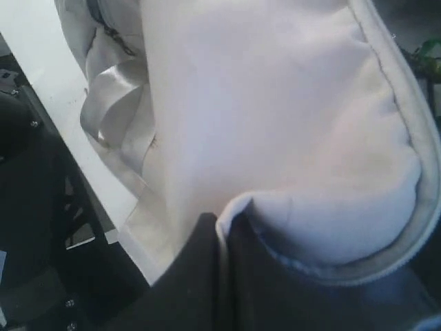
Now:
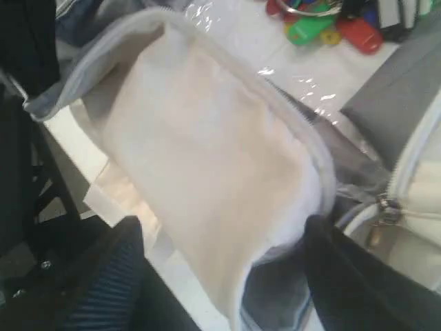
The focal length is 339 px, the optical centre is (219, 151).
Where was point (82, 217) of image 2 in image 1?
[108, 242]
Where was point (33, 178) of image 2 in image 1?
[66, 206]
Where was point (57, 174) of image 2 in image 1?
[88, 202]
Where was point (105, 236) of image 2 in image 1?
on the gripper
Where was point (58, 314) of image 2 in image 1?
on the gripper
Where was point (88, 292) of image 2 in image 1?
on the gripper
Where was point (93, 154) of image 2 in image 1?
[121, 199]
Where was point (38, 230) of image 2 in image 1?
[67, 255]
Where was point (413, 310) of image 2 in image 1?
on the gripper
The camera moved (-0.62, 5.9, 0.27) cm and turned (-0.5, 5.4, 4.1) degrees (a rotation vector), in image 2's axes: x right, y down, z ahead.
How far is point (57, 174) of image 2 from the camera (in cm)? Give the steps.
Same point in image 1: (88, 202)
Lens distortion: small
Corrected for the turn = (88, 202) rotated by (0.5, -5.4, -4.1) degrees = (54, 212)
Parallax in y = 212 - 174 = 38 px
Pixels from centre = 212 - 151 = 61 px
Depth = (focal length * move down - pixels from centre * move ahead) / parallax = (339 * 5.9 - 61 * 0.27) / 38 = (2000.1 - 16.47) / 38 = 1983.63 / 38 = 52.2 cm
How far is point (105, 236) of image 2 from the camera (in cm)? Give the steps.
Same point in image 1: it moves with the camera, so can't triangulate
Estimated depth ~ 10.0 cm
